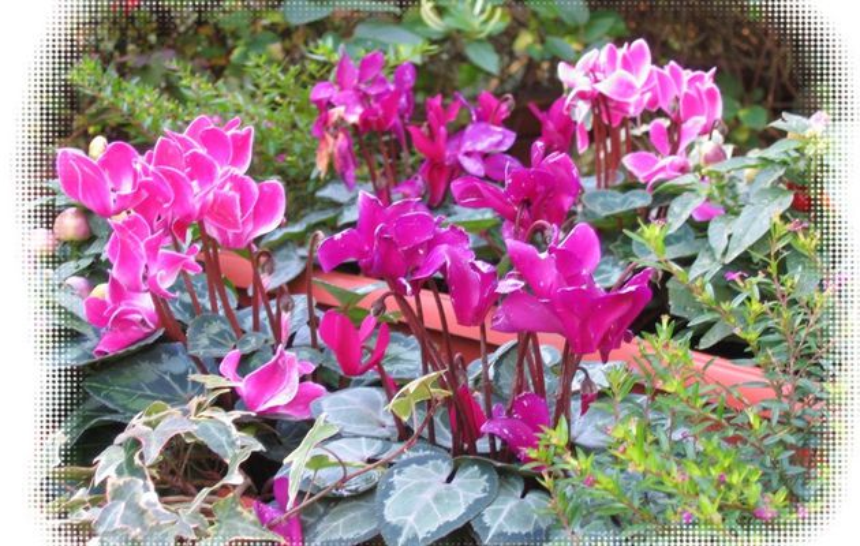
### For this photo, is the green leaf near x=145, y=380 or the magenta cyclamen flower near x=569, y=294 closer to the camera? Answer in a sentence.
Of the green leaf near x=145, y=380 and the magenta cyclamen flower near x=569, y=294, the one in front from the camera's view is the magenta cyclamen flower.

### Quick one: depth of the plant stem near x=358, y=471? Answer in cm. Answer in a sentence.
The plant stem near x=358, y=471 sits 101.0 cm from the camera.

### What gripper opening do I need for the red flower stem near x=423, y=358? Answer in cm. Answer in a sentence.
The red flower stem near x=423, y=358 measures 0.4 cm across.

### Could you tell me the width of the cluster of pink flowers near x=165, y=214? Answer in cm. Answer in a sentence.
Edge to edge, the cluster of pink flowers near x=165, y=214 spans 13.4 cm.

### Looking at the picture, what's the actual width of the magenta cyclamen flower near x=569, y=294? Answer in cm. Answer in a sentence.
Edge to edge, the magenta cyclamen flower near x=569, y=294 spans 7.9 cm.

